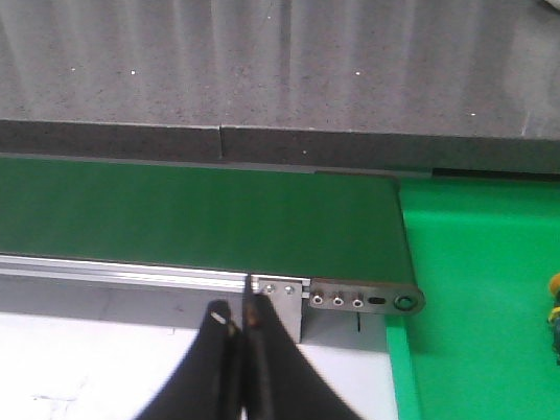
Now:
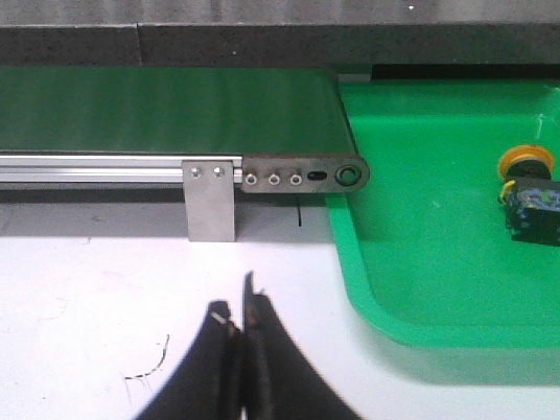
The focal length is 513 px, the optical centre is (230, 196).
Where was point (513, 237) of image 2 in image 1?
[558, 362]
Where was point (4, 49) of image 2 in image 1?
[105, 141]
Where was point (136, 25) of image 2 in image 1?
[219, 127]
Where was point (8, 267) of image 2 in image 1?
[108, 354]
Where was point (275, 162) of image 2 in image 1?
[339, 287]
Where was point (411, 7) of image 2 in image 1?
[472, 115]
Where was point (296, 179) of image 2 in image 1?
[358, 303]
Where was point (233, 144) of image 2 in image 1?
[301, 267]
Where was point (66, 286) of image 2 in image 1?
[156, 378]
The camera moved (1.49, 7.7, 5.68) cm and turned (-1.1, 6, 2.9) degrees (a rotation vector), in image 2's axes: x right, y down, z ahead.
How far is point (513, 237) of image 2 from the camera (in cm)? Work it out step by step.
In image 1: (558, 362)
Lens distortion: small
Corrected for the turn = (558, 362) rotated by (1.1, -6, -2.9) degrees = (492, 327)
Disparity in y = 327 - 237 = 90 px
Pixels from centre = 327 - 196 = 131 px
Depth = (focal length * move down - pixels from centre * move ahead) / disparity = (513 * 7.7 - 131 * 5.68) / 90 = (3950.1 - 744.08) / 90 = 3206.02 / 90 = 35.6 cm
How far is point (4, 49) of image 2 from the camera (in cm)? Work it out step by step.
In image 1: (105, 141)
Lens distortion: small
Corrected for the turn = (105, 141) rotated by (1.1, -6, -2.9) degrees = (43, 137)
Disparity in y = 137 - 49 = 88 px
Pixels from centre = 137 - 196 = -59 px
Depth = (focal length * move down - pixels from centre * move ahead) / disparity = (513 * 7.7 - (-59) * 5.68) / 88 = (3950.1 - (-335.12)) / 88 = 4285.22 / 88 = 48.7 cm
